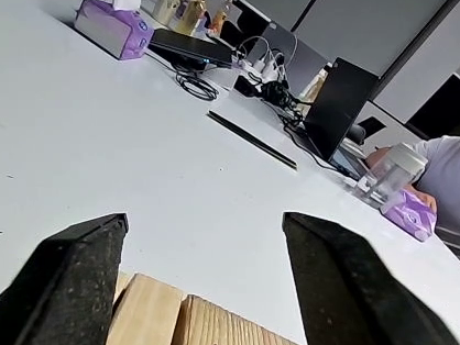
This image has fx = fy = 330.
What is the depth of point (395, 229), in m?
0.739
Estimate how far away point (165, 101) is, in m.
0.539
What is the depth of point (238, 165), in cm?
50.2
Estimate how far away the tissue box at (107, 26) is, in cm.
54.0
